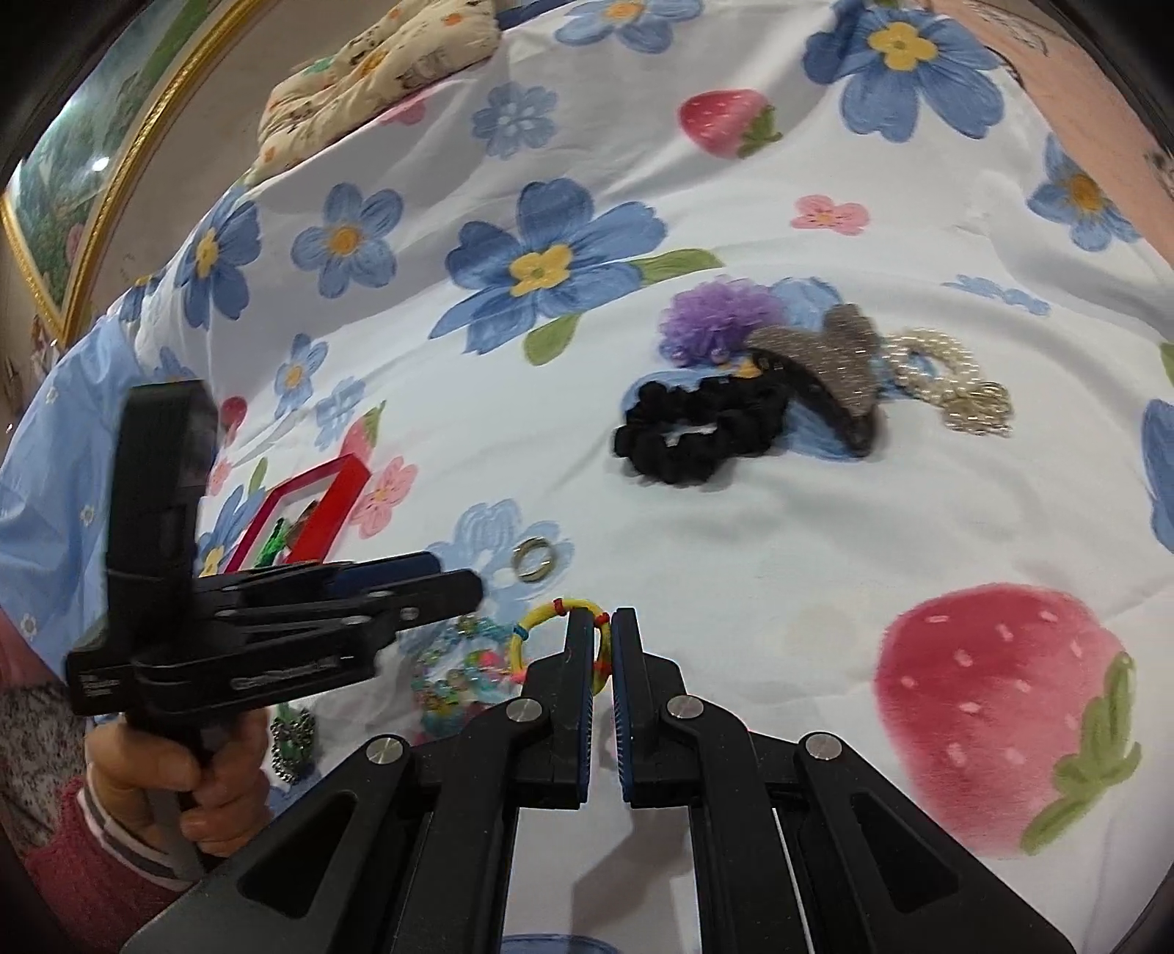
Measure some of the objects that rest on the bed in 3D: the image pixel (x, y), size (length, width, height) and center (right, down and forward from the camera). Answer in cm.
- black scrunchie: [747, 415], [8.8, 5.0, 2.4], [5.6, -2.4, 21.2] cm

